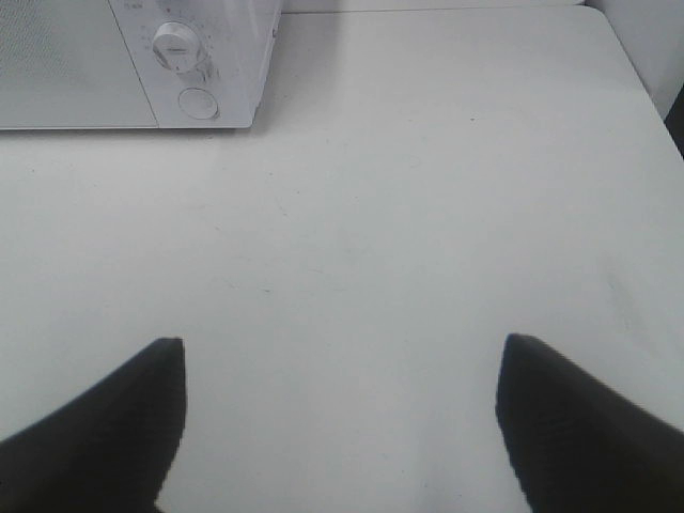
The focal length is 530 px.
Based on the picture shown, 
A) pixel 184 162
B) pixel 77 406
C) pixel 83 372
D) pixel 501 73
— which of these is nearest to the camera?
pixel 77 406

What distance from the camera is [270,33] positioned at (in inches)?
23.66

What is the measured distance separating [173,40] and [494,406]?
0.368 m

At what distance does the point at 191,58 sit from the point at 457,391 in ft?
1.101

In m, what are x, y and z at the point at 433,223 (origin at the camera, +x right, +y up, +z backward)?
(0.078, 0.010, -0.455)

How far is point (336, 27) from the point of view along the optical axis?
2.190 ft

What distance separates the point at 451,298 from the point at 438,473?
128mm

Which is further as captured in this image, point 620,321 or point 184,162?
point 184,162

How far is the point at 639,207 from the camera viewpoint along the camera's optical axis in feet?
1.505

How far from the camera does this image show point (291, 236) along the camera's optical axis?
454 mm

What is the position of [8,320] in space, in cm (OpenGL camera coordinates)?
(-25.7, -6.5, -41.4)

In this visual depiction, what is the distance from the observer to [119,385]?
93mm

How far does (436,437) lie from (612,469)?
0.284 metres

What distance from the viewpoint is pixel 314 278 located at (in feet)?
1.394

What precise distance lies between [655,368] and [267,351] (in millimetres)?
268

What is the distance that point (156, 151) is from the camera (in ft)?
1.743

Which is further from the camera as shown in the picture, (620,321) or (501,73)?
(501,73)

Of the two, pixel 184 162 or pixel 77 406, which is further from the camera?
pixel 184 162

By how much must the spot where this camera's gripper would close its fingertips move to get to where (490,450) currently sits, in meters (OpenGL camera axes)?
(0.092, -0.103, -0.216)

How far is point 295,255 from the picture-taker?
0.440m

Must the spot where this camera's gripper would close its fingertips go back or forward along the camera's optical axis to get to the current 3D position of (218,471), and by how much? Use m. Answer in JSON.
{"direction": "forward", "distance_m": 0.216}

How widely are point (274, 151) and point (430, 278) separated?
207 mm

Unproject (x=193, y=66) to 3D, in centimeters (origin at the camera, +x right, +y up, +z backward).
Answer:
(-12.5, 14.3, -45.4)

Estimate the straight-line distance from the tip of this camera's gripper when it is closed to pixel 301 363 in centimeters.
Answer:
26.7

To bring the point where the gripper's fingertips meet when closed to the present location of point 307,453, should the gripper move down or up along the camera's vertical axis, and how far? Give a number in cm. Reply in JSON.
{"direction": "down", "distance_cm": 10.7}

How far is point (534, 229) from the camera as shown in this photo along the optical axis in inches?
17.63

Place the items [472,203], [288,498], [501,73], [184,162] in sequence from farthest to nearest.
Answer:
1. [501,73]
2. [184,162]
3. [472,203]
4. [288,498]
